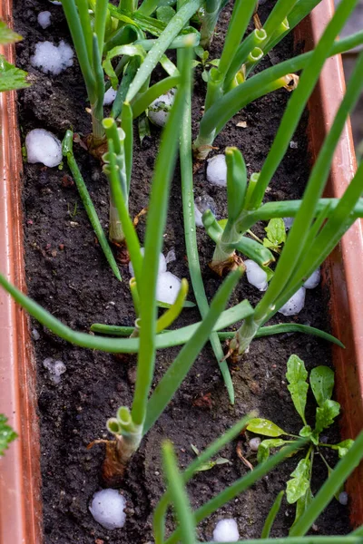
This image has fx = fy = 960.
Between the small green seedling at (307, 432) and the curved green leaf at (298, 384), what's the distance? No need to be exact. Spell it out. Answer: Three centimetres.
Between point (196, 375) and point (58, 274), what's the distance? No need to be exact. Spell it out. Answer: Ten centimetres.
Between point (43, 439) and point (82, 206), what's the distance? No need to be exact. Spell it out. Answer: Fourteen centimetres.
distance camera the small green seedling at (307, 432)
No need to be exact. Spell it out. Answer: Fifty-five centimetres.
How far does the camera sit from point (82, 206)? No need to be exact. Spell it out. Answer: Fifty-nine centimetres.
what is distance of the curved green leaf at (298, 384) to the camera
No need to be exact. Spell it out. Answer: Fifty-six centimetres.
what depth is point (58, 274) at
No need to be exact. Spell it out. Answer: Fifty-seven centimetres.
